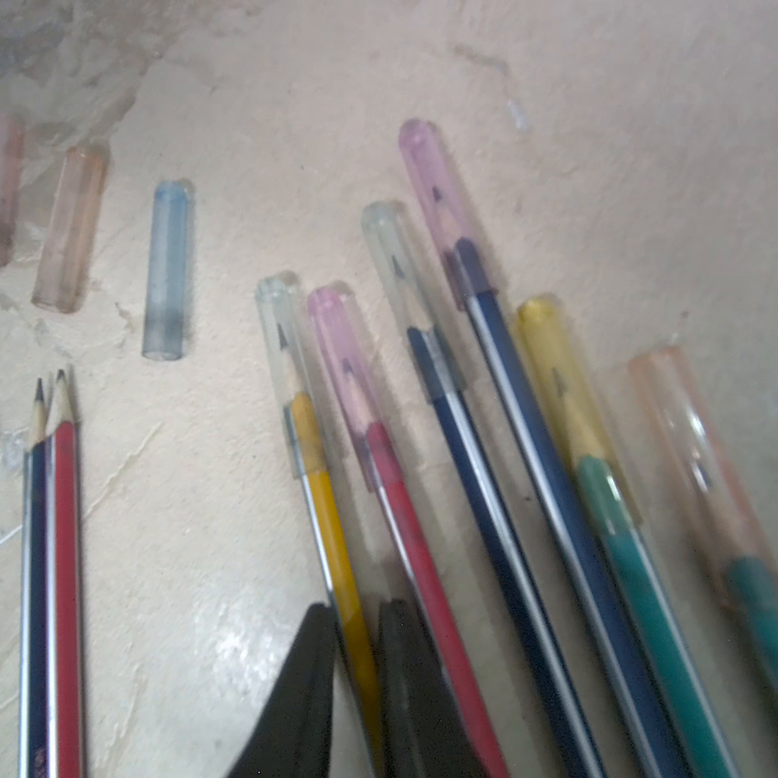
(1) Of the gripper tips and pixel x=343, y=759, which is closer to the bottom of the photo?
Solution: Pixel x=343, y=759 is closer to the bottom edge than the gripper tips.
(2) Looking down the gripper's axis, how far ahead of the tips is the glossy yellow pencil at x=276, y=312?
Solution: 51 mm ahead.
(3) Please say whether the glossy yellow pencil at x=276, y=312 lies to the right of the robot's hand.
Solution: No
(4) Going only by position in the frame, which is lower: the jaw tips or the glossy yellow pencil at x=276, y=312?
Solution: In the frame, the jaw tips appear lower than the glossy yellow pencil at x=276, y=312.
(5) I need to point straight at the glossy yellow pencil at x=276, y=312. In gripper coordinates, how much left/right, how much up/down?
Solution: Move the gripper 23 mm to the left and 52 mm up.
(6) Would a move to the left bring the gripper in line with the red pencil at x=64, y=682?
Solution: Yes
